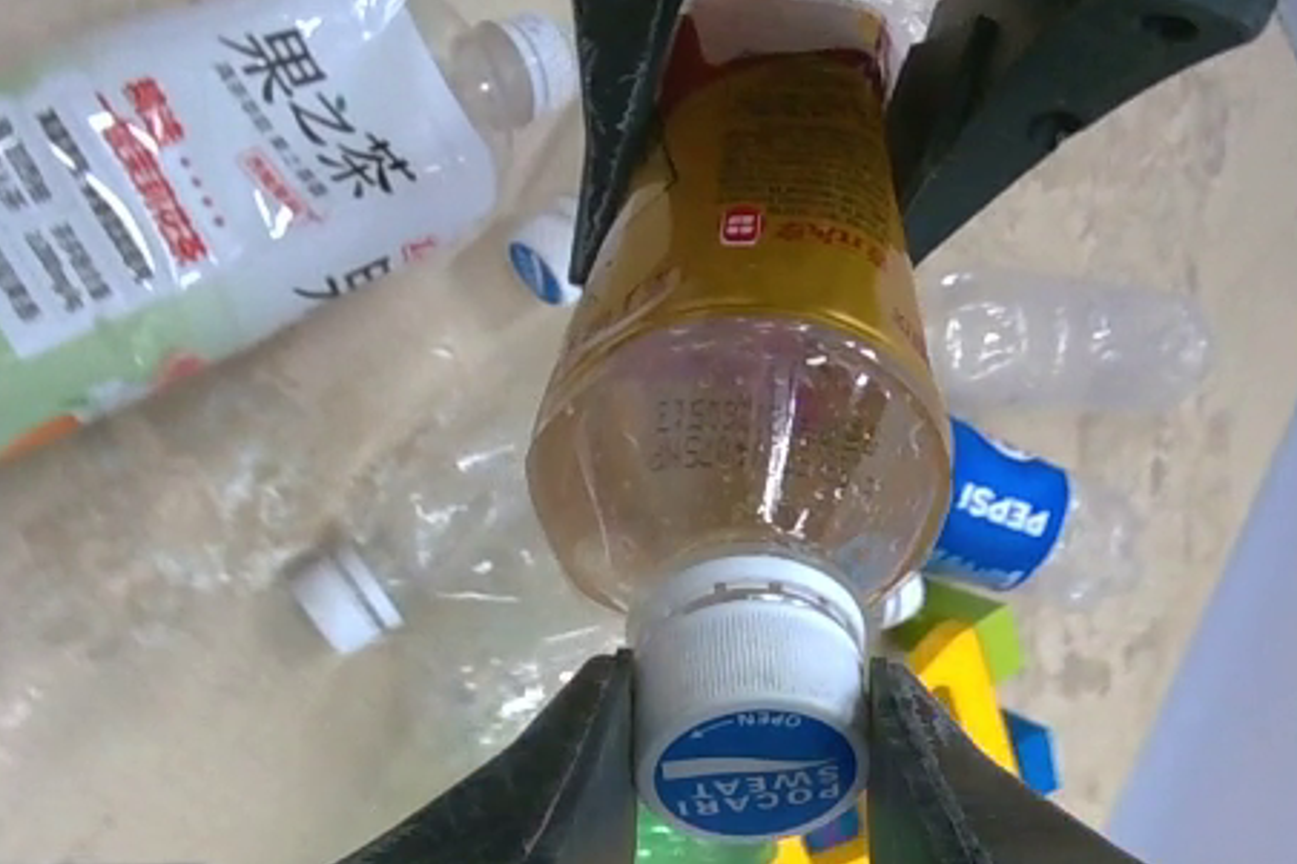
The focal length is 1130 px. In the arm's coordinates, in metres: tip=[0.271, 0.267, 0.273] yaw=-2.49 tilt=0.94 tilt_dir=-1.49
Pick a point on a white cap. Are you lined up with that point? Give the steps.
White cap: pixel (747, 644)
Going straight down, the gripper lands at: (755, 689)
Gap right in the picture ≈ -0.011 m
Gap up in the picture ≈ 0.009 m
Picture right, in the arm's axes = (cos(yaw), sin(yaw)) = (cos(-2.49), sin(-2.49)) = (-0.795, -0.606)
Picture up, in the arm's axes = (-sin(yaw), cos(yaw)) = (0.606, -0.795)
Move = gap right * picture right + gap up * picture up = -0.011 * (-0.795, -0.606) + 0.009 * (0.606, -0.795) = (0.014, 0.000) m
Target = tip + move = (0.271, 0.267) + (0.014, 0.000) = (0.285, 0.267) m
Length of the move = sqrt(0.014^2 + 0.000^2) = 0.014 m
Lined up (within 0.02 m)? 0.014 < 0.02, so yes
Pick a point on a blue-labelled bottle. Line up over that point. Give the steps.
Blue-labelled bottle: pixel (1020, 523)
Going straight down, the gripper lands at: (755, 689)
Gap right in the picture ≈ 0.296 m
Gap up in the picture ≈ -0.013 m (as if seen from straight overhead; perspective puts the point's pixel above the landing spot)
Picture right, in the arm's axes = (cos(yaw), sin(yaw)) = (cos(-2.49), sin(-2.49)) = (-0.795, -0.606)
Picture up, in the arm's axes = (-sin(yaw), cos(yaw)) = (0.606, -0.795)
Move = gap right * picture right + gap up * picture up = 0.296 * (-0.795, -0.606) + (-0.013) * (0.606, -0.795) = (-0.243, -0.169) m
Target = tip + move = (0.271, 0.267) + (-0.243, -0.169) = (0.028, 0.098) m
Length of the move = sqrt((-0.243)^2 + (-0.169)^2) = 0.296 m
Lined up to begin with (within 0.02 m)? 0.296 >= 0.02, so no
